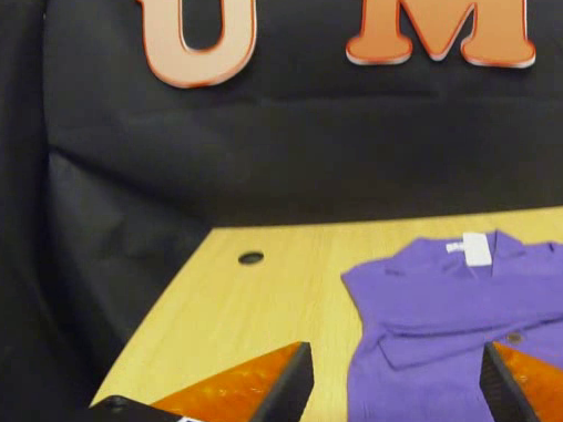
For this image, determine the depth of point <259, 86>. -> 70.8 centimeters
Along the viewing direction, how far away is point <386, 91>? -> 65.7 centimeters
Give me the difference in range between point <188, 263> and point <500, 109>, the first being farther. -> 16.3 centimeters
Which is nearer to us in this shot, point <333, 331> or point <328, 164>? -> Point <333, 331>
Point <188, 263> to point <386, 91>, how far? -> 59.1 centimeters
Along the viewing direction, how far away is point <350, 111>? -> 69.9 centimeters
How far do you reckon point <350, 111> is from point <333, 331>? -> 48.9 centimeters
